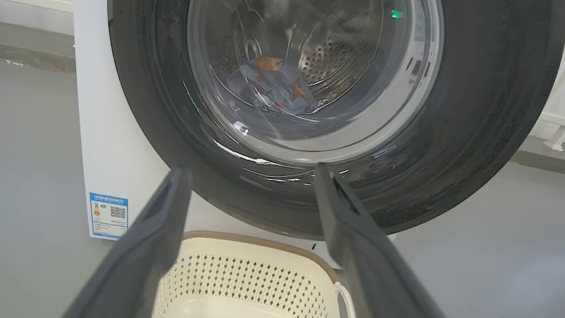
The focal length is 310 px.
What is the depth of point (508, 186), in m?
1.11
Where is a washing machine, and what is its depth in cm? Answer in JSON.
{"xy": [312, 29], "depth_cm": 45.0}
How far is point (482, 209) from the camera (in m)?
0.96
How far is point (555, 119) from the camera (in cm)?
113.0
